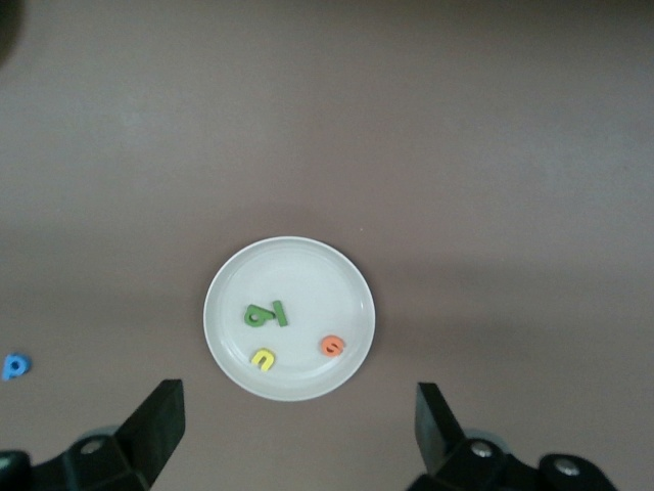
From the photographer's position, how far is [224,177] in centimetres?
45.8

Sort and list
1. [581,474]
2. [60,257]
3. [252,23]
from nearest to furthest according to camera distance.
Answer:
[581,474] → [252,23] → [60,257]

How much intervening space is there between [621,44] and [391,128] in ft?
0.891

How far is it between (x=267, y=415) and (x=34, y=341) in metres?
0.305

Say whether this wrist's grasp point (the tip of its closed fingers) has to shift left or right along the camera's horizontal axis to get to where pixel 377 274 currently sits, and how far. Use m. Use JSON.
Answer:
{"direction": "right", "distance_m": 0.068}

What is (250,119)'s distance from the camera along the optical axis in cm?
44.8

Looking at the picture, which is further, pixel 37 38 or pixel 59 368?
pixel 59 368

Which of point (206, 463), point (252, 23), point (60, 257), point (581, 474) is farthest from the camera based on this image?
point (206, 463)

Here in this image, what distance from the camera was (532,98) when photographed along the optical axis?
1.464ft

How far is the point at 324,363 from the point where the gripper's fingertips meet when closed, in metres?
0.335

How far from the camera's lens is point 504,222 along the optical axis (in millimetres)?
467

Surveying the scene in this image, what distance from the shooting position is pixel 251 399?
0.500 m

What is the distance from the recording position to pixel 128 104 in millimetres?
445

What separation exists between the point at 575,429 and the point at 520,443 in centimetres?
7.3

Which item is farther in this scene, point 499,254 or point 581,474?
point 499,254

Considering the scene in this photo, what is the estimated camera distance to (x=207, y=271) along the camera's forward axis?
18.70 inches

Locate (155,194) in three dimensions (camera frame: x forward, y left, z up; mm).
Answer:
(460, 203, 61)

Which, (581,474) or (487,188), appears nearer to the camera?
(581,474)

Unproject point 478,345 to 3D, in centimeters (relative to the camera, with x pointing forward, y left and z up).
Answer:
(48.8, -18.5, -12.2)

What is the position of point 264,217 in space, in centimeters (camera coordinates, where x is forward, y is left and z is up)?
(46.5, 7.7, 3.5)

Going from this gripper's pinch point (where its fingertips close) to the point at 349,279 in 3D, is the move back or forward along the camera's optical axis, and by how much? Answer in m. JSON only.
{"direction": "forward", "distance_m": 0.299}

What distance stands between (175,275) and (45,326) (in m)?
0.178

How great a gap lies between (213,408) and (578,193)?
51.9 cm

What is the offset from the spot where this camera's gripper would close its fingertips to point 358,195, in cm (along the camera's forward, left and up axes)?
(29.8, -4.4, 11.9)

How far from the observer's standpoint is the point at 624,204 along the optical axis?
1.524ft

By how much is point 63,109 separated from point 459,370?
0.561 meters

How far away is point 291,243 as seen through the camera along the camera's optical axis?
454mm
